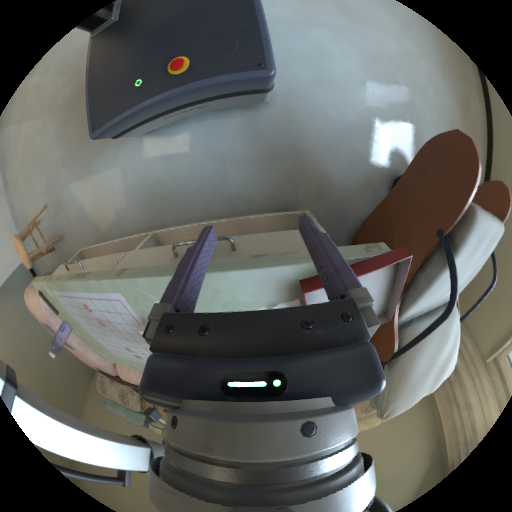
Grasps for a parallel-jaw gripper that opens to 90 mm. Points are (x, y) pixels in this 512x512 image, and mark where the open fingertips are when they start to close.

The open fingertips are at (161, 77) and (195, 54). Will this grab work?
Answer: Yes

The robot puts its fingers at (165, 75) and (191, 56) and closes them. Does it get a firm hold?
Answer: Yes

